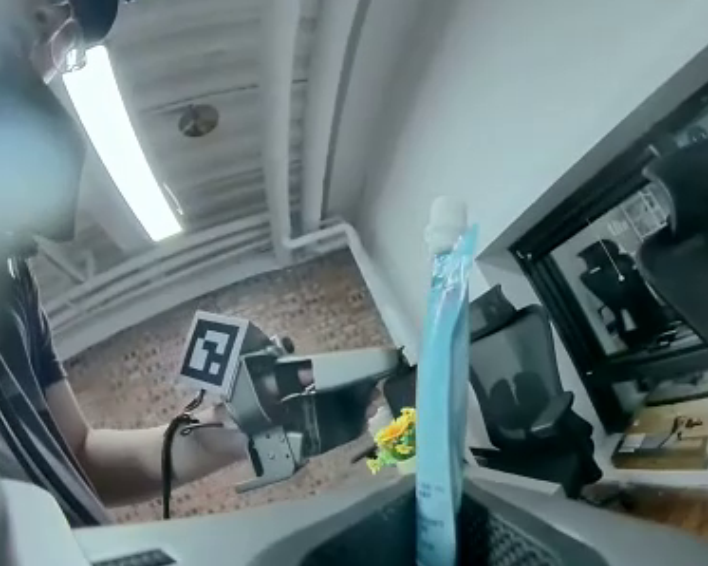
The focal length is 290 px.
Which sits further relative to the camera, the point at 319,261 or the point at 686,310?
the point at 319,261

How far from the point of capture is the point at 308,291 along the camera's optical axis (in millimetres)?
2656

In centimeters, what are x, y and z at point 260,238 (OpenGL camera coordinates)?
(-78.9, 37.9, -251.1)

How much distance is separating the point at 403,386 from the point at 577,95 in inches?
68.44

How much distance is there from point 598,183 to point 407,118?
3.846ft

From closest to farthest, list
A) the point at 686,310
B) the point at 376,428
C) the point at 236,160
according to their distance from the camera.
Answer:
the point at 686,310
the point at 376,428
the point at 236,160

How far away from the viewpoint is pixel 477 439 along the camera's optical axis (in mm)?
1886

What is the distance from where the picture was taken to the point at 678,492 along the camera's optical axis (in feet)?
1.411

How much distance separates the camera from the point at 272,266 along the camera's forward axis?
2702 mm

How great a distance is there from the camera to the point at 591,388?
1085 millimetres

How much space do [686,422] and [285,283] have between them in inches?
114.93

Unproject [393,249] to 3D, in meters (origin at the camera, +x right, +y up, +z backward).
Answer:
(0.313, 0.273, -2.322)

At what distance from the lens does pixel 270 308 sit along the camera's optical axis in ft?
8.318

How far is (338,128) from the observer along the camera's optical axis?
1891 mm

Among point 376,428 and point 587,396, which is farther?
point 587,396

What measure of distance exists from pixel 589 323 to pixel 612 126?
1102 mm

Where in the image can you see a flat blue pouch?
[443,394]

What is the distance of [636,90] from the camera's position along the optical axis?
500 mm
